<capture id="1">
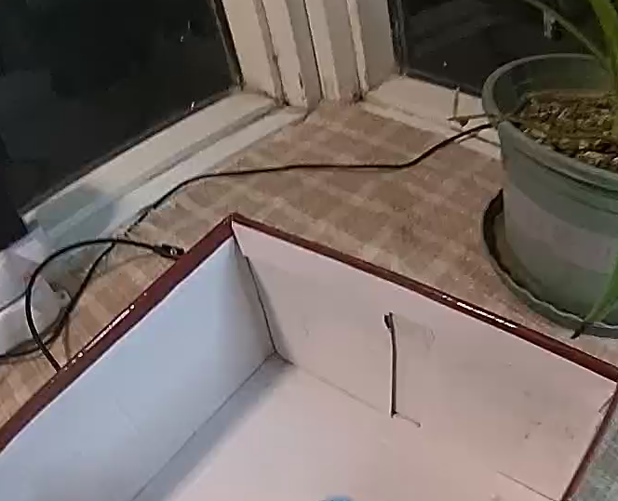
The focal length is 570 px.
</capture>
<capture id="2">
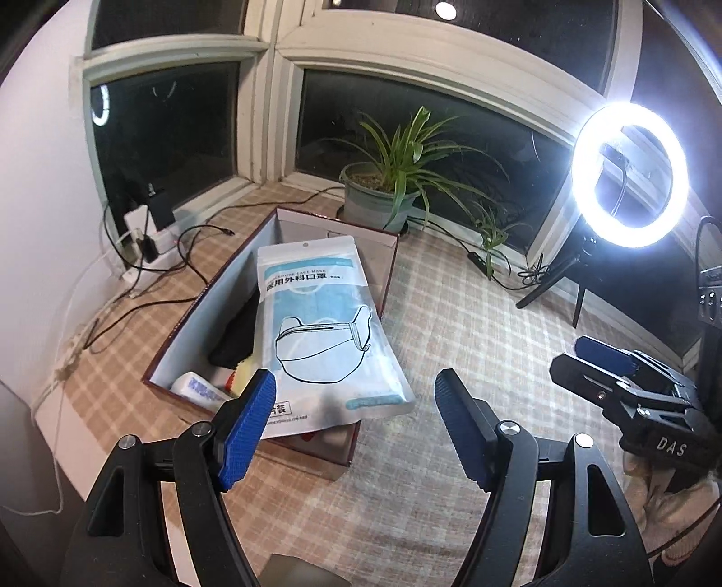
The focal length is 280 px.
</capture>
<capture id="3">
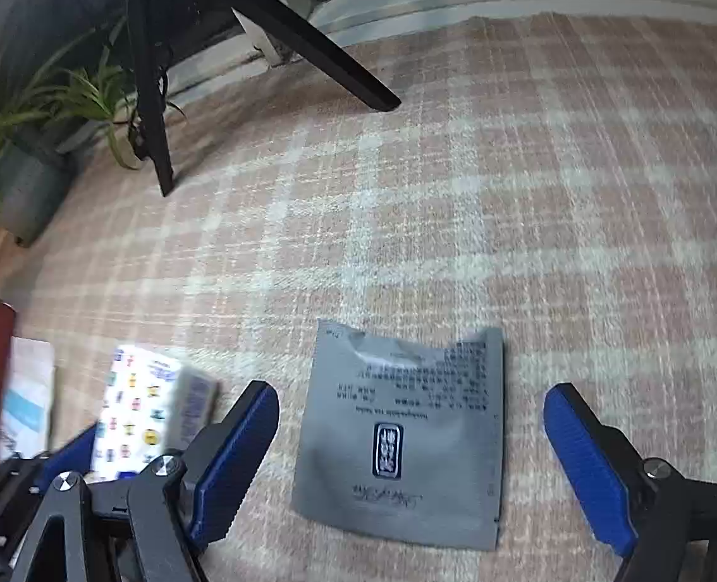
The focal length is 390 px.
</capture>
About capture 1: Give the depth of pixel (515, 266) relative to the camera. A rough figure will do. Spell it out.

Three hundred thirty-nine millimetres

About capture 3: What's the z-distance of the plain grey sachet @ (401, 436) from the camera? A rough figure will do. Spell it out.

One hundred twenty millimetres

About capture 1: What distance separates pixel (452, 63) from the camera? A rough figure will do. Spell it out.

Five hundred eight millimetres

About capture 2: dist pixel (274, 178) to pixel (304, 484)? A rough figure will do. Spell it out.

Six hundred sixty-six millimetres

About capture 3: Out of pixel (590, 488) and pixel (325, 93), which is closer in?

Pixel (590, 488)

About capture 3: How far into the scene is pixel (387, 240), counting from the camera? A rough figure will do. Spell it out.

One hundred sixty-three millimetres

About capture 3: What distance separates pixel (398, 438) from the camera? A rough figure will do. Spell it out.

One hundred twenty millimetres

